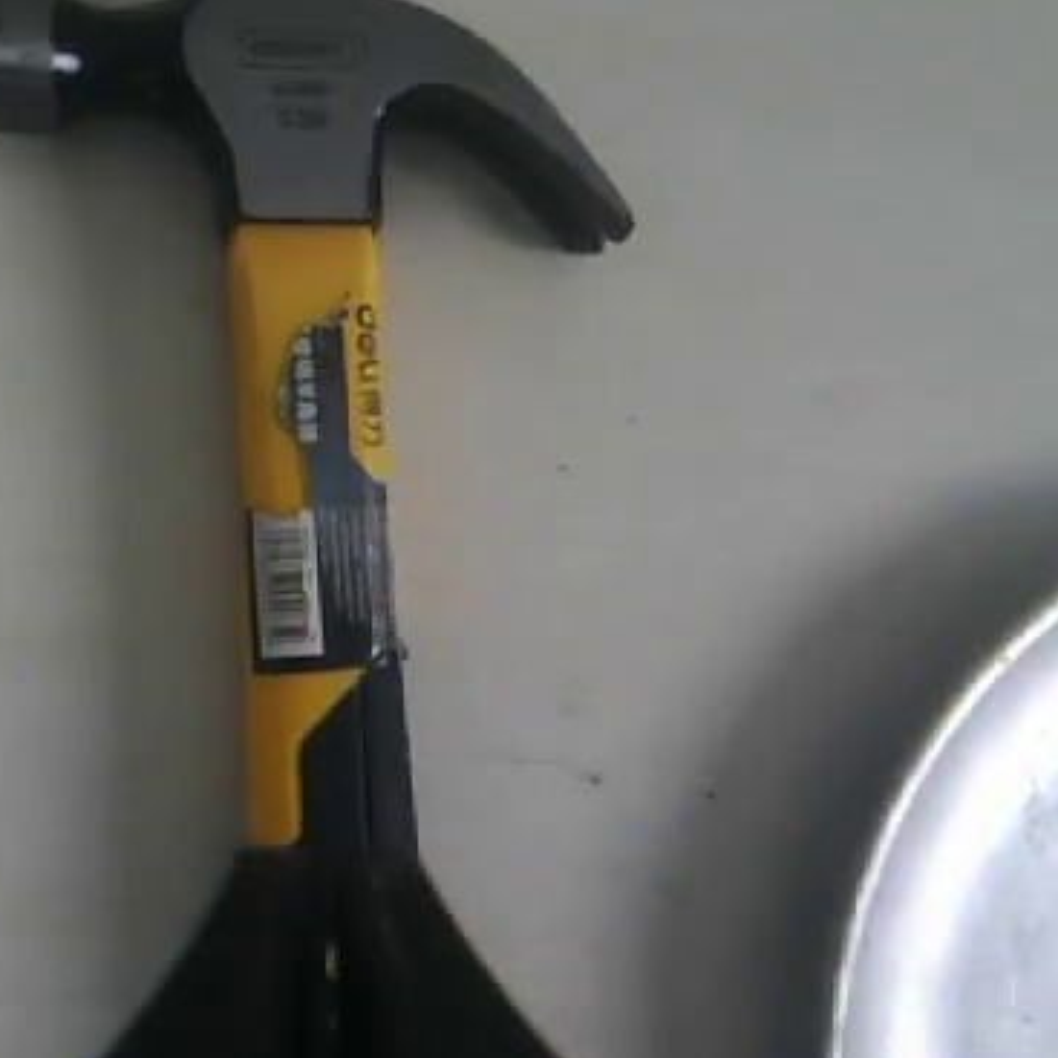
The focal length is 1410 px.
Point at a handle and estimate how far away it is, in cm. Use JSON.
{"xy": [321, 701], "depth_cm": 22.0}
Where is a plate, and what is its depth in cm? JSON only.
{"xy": [1039, 1027], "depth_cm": 26.2}
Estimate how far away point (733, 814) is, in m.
0.259
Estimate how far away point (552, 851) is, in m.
0.253
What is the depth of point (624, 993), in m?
0.255
